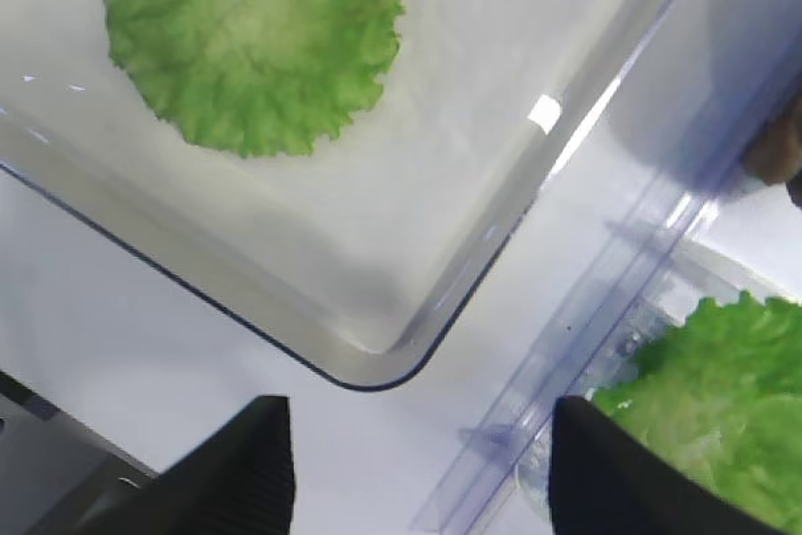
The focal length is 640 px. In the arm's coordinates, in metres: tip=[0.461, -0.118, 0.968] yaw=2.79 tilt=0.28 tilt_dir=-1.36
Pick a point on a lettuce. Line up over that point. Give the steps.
Lettuce: pixel (257, 77)
Spot straight below the gripper: (477, 304)
Gap right in the picture ≈ -0.085 m
Gap up in the picture ≈ 0.088 m
Picture right, in the arm's axes = (cos(yaw), sin(yaw)) = (cos(2.79), sin(2.79)) = (-0.939, 0.344)
Picture up, in the arm's axes = (-sin(yaw), cos(yaw)) = (-0.344, -0.939)
Move = gap right · picture right + gap up · picture up = -0.085 · (-0.939, 0.344) + 0.088 · (-0.344, -0.939) = (0.050, -0.112) m
New position = tip + move = (0.461, -0.118) + (0.050, -0.112) = (0.511, -0.230) m
Distance to move = √(0.050² + (-0.112)²) = 0.123 m
Lined up before the move (within 0.02 m)? 0.123 ≥ 0.02, so no
